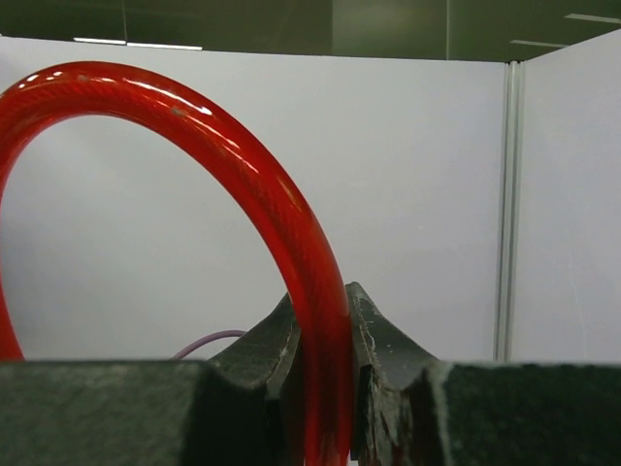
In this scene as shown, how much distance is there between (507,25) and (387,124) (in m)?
1.619

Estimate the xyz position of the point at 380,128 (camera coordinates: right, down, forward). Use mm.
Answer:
(145, -214, 858)

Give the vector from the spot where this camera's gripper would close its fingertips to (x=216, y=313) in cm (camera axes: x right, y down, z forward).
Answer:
(-18.7, 13.5, 67.0)

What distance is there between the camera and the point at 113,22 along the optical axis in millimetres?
2056

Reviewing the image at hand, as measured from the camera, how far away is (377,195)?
87.1cm

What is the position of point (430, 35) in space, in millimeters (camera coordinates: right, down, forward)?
(625, -1028, 2155)

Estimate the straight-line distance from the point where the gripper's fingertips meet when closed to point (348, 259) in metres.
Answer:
0.727

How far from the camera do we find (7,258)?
0.731m

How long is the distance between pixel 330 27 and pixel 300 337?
2.458 meters

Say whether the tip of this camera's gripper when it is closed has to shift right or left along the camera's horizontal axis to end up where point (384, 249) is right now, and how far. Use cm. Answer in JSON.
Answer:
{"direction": "right", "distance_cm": 15.2}

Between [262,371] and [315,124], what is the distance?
792 mm

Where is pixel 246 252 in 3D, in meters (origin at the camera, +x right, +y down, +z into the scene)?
(-0.122, 0.039, 0.820)

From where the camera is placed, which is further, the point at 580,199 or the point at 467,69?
the point at 467,69

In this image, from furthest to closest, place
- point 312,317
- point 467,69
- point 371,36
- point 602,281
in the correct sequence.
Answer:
1. point 371,36
2. point 467,69
3. point 602,281
4. point 312,317

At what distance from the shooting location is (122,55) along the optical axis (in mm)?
743

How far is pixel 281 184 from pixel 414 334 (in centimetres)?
89.1

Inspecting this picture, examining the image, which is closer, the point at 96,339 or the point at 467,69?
the point at 96,339

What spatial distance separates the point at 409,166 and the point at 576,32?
6.287ft

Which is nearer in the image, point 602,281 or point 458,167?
point 602,281

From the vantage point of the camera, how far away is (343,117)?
83.9cm

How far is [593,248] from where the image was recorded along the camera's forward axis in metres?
0.740

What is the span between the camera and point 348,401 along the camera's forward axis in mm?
108

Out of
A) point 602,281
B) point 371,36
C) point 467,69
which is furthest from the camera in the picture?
point 371,36

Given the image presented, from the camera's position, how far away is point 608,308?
712 mm

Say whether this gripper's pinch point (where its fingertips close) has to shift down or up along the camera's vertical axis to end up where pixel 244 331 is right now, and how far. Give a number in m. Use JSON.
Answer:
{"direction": "down", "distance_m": 0.175}

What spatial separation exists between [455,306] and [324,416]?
0.907 metres

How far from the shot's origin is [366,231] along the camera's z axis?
873 millimetres
